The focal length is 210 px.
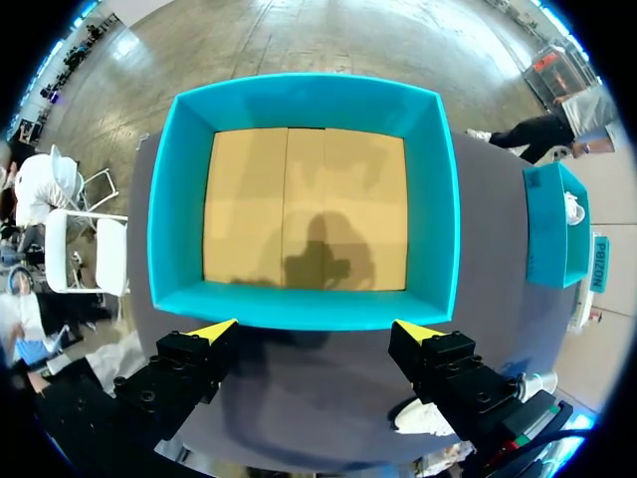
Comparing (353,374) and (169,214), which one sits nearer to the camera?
(169,214)

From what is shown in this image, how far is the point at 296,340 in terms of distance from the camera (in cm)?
34.6

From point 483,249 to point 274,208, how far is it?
1.408 feet

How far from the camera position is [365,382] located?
35.0cm

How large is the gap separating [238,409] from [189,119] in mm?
589

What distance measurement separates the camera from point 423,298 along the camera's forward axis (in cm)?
27.3

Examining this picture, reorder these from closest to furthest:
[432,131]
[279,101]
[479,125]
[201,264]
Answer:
[432,131] → [279,101] → [201,264] → [479,125]

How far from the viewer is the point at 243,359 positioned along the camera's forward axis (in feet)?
1.14

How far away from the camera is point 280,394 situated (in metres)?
0.35

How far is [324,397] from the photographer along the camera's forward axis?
0.35m

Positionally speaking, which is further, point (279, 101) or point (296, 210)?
point (296, 210)

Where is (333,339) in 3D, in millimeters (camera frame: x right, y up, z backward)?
(30, -169, -346)

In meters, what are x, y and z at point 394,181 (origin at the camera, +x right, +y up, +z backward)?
(0.135, 0.108, -0.336)

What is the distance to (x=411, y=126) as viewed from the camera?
28.6 cm

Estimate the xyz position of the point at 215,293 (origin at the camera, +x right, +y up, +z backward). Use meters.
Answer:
(-0.147, -0.071, -0.274)

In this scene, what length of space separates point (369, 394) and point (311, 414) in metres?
0.14

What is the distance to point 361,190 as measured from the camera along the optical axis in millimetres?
336

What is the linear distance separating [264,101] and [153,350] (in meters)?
0.57

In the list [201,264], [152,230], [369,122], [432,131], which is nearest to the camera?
[152,230]

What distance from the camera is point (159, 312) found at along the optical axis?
1.124 feet

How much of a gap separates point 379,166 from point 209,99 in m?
0.30

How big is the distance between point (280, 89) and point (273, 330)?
0.38m
